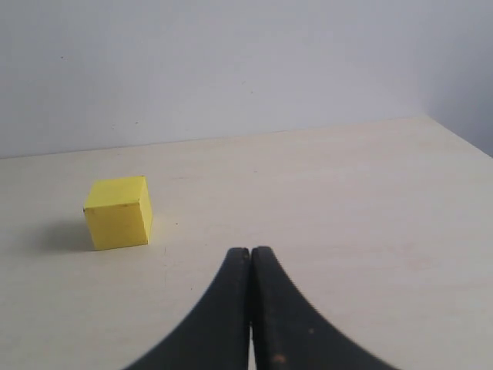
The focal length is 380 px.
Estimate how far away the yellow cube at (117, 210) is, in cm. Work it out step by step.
True size ≈ 7.3 cm
Edge pixels: (113, 179), (122, 247)
Size in pixels = sqrt((122 - 113)^2 + (247 - 179)^2) = 69 px
Depth = focal length * true size / size in pixels = 380 * 7.3 / 69 = 40.2 cm
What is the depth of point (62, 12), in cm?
49.9
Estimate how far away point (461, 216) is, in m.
0.410
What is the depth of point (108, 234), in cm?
38.3
